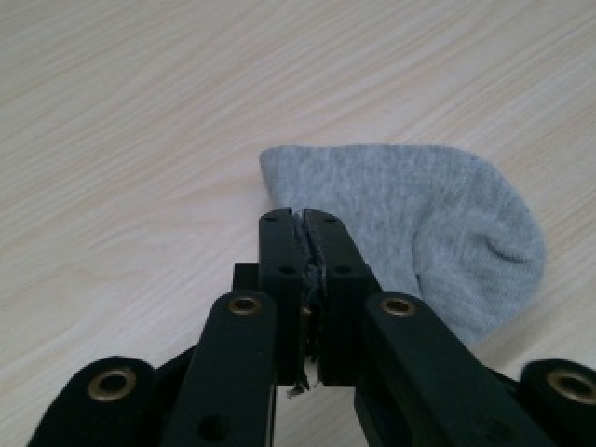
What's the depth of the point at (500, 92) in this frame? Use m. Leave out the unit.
0.200
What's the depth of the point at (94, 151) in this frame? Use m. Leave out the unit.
0.205
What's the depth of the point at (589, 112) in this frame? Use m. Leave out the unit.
0.189
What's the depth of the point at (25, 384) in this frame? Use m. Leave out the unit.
0.142
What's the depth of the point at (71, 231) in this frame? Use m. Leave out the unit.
0.178
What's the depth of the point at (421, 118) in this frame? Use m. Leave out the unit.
0.195
